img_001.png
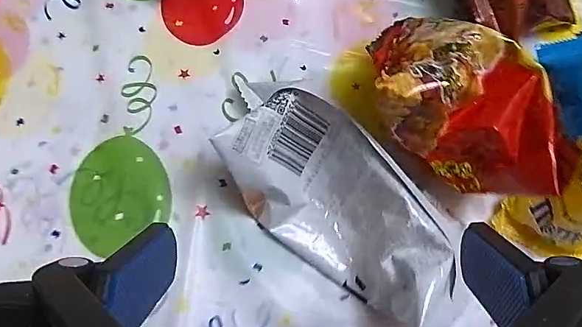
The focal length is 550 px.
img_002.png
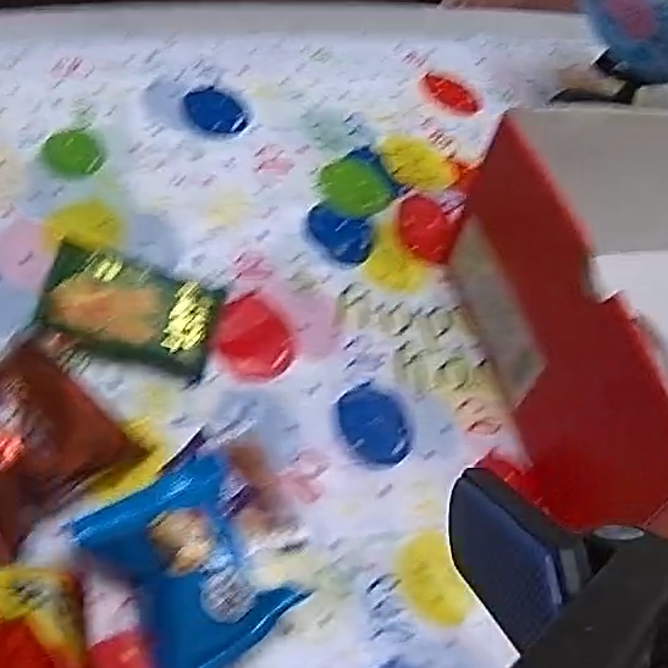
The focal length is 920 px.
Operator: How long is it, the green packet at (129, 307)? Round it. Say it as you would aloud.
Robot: eight centimetres
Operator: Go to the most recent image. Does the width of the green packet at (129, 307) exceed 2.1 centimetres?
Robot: yes
